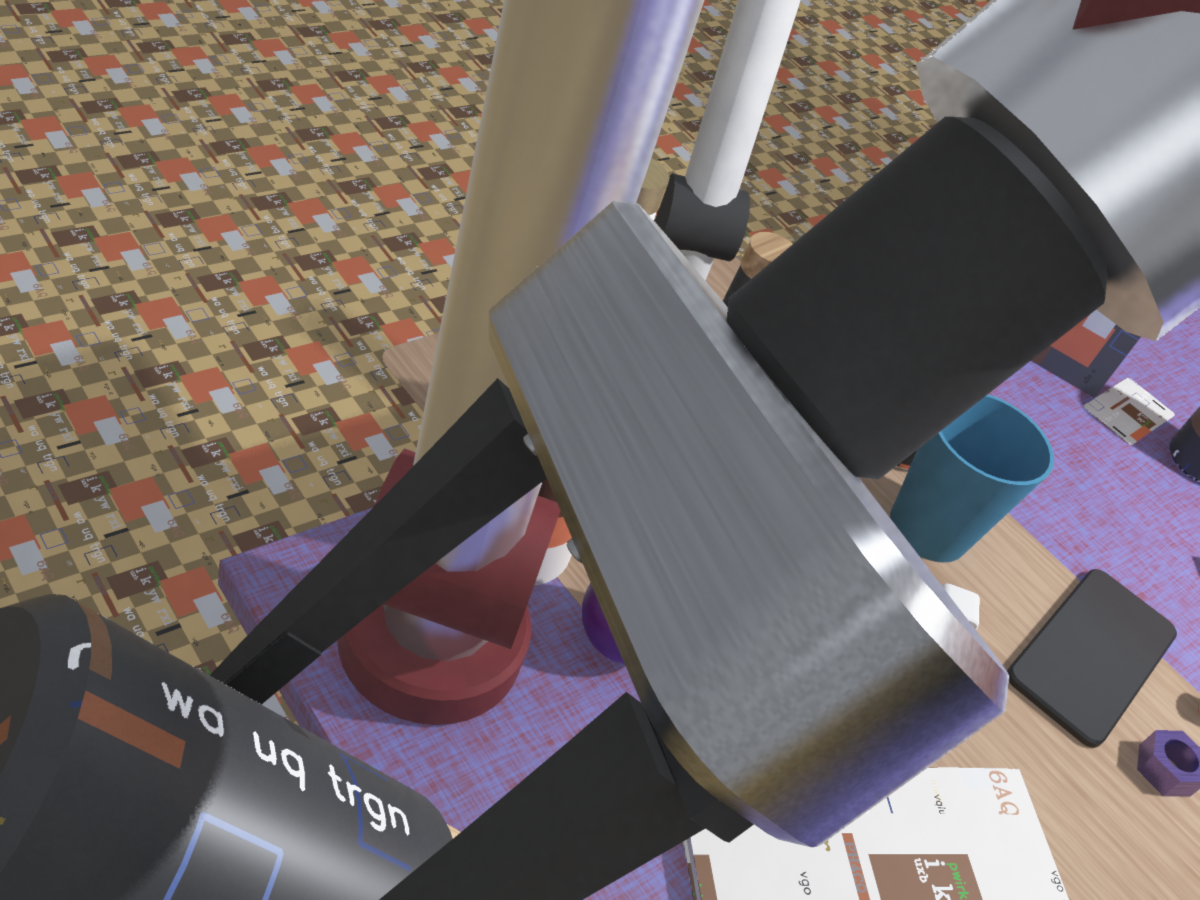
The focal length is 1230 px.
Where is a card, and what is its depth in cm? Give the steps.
Pixel: (1129, 411)
Endpoints: (1106, 391), (1152, 429)
Apparent size = √((1152 - 1106)² + (429 - 391)²) = 60 px
Actual size ≈ 5.2 cm
Distance = focal length · actual size / apparent size = 1230 · 5.2 / 60 = 106.6 cm
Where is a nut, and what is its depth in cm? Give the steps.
Pixel: (1163, 769)
Endpoints: (1168, 730), (1168, 795)
Apparent size = 795 - 730 = 65 px
Actual size ≈ 4.3 cm
Distance = focal length · actual size / apparent size = 1230 · 4.3 / 65 = 81.4 cm
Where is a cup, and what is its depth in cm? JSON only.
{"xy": [962, 493], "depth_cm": 85.6}
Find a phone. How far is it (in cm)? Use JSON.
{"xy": [1092, 657], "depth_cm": 88.2}
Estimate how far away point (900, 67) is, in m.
2.943
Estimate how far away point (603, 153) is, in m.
0.432
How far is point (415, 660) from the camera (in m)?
0.703
